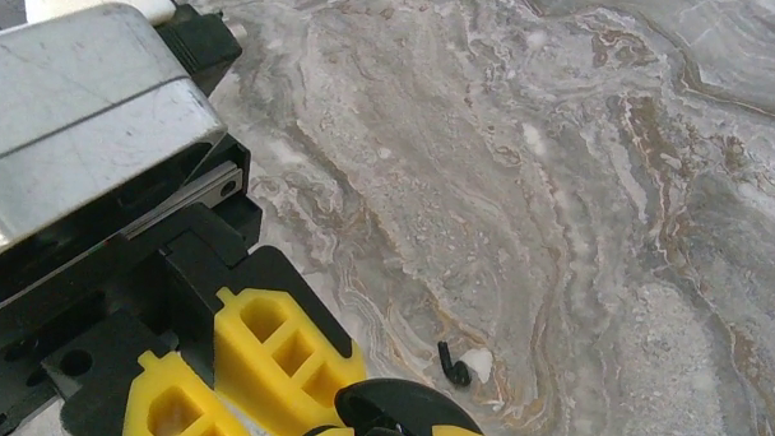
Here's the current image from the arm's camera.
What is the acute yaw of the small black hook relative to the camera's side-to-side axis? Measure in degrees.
55
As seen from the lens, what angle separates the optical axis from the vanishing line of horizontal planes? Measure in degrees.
57
